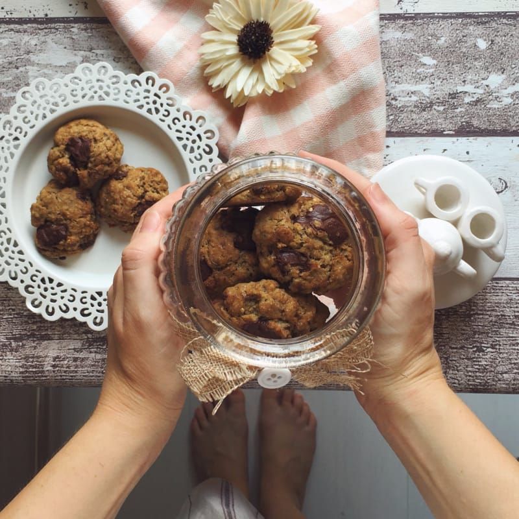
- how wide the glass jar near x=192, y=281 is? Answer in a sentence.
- The true width of the glass jar near x=192, y=281 is 12.9 cm.
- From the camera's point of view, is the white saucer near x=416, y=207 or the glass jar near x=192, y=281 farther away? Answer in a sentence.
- Between the glass jar near x=192, y=281 and the white saucer near x=416, y=207, the one lying at greater depth is the white saucer.
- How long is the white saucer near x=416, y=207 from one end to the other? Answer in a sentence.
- The real-world length of the white saucer near x=416, y=207 comes to approximately 11.7 cm.
